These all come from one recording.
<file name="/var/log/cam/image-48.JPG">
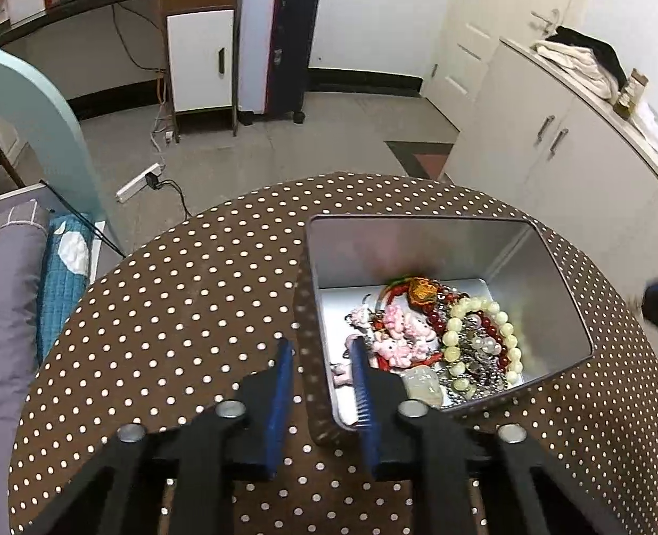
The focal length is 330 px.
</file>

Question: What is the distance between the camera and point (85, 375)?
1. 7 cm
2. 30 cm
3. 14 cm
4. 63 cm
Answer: 3

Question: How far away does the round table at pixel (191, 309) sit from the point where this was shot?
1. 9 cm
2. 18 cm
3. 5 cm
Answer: 2

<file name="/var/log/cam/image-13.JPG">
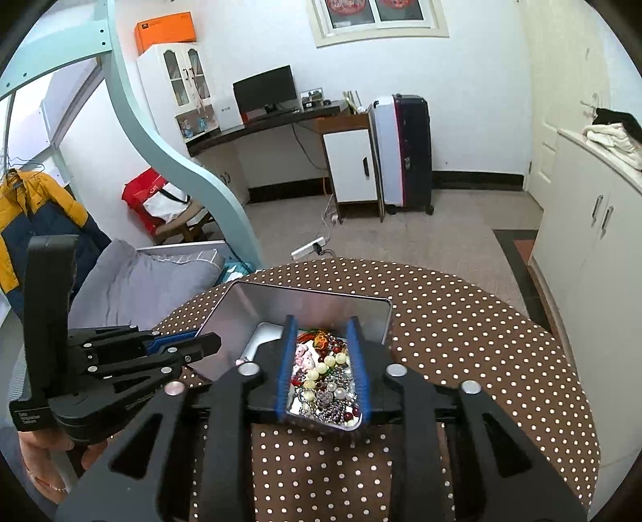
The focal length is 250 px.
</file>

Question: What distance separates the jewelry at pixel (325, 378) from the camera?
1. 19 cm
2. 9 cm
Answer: 1

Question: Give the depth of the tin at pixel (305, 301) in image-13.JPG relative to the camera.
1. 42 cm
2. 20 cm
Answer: 2

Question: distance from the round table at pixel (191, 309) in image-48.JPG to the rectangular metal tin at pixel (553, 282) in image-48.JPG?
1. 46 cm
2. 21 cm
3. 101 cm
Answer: 2

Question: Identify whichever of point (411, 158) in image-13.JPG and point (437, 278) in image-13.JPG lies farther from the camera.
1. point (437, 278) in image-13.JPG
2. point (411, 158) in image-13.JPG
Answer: 2

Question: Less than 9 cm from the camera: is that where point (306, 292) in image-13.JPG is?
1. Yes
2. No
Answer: 2

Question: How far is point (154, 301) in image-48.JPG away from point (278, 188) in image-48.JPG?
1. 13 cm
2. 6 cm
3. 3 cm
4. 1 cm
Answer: 1

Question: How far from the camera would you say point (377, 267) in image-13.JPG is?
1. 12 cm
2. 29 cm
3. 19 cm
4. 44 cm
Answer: 2

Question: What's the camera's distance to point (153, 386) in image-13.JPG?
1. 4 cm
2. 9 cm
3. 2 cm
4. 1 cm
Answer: 2

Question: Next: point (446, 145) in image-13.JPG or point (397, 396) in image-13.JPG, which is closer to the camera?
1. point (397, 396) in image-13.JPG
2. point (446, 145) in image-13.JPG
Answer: 1

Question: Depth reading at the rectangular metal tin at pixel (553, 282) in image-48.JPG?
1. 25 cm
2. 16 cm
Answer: 2

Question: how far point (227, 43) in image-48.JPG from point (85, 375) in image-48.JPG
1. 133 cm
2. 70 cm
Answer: 1

